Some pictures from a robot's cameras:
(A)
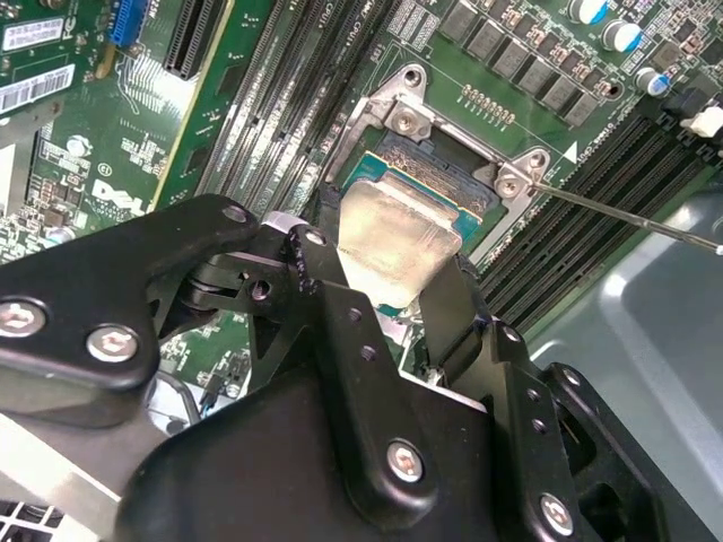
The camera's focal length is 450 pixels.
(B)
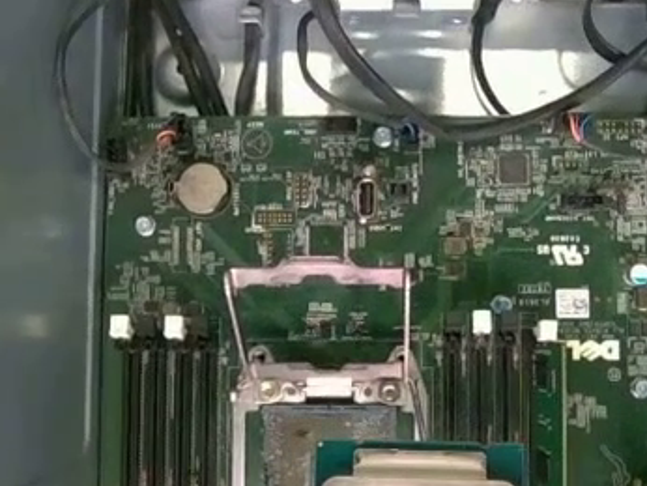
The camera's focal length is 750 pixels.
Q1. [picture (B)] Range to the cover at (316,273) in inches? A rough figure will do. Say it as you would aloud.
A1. Ten inches.

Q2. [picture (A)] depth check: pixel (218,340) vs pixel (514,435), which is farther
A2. Pixel (218,340).

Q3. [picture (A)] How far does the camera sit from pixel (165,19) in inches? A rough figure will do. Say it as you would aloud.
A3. Six inches.

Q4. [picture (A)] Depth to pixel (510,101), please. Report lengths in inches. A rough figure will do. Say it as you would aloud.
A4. Six inches.

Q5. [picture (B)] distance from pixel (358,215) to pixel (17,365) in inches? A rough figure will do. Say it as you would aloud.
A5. Five inches.

